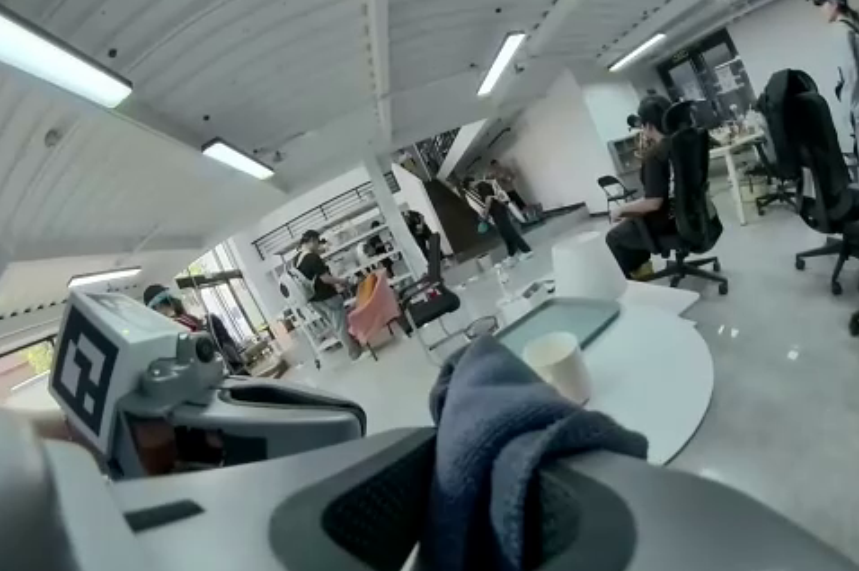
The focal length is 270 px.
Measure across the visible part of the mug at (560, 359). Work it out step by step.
True span ≈ 10.6 cm
Endpoints: (538, 337), (590, 389)
Span in pixels = √((590 - 538)² + (389 - 337)²) = 74 px
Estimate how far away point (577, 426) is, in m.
0.070
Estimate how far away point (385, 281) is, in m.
2.898
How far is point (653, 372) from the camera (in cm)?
33.5
